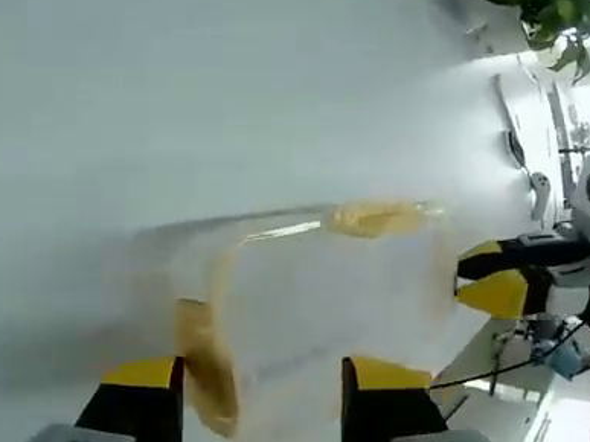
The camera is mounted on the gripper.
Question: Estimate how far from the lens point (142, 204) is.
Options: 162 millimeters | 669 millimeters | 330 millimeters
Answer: 162 millimeters

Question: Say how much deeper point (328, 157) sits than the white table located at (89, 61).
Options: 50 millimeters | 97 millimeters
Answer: 97 millimeters

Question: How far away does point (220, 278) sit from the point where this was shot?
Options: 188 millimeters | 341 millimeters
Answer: 188 millimeters

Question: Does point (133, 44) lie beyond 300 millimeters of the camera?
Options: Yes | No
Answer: No

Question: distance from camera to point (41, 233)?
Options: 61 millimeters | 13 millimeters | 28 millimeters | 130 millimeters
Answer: 130 millimeters

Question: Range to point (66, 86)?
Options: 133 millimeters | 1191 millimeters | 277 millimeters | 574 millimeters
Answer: 133 millimeters

